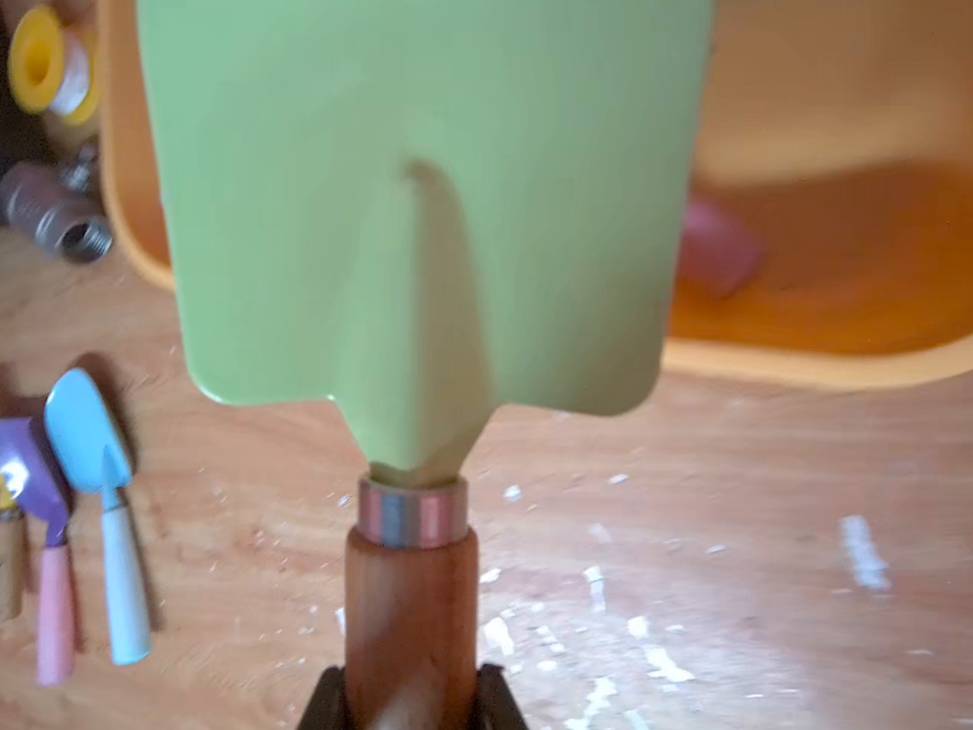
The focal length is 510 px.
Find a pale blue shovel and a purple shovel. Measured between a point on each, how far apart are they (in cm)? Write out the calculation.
Pale blue shovel: pixel (82, 429), depth ~ 38.1 cm
Purple shovel: pixel (36, 486), depth ~ 41.1 cm
Offset in the image plane ~ 7.2 cm
Depth offset = 41.1 - 38.1 = 3.0 cm
Distance = sqrt(offset in the image plane**2 + depth offset**2) = sqrt(7.2**2 + 3.0**2) = 7.8 cm
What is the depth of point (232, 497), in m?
0.342
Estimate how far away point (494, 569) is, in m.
0.267
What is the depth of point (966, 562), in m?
0.186
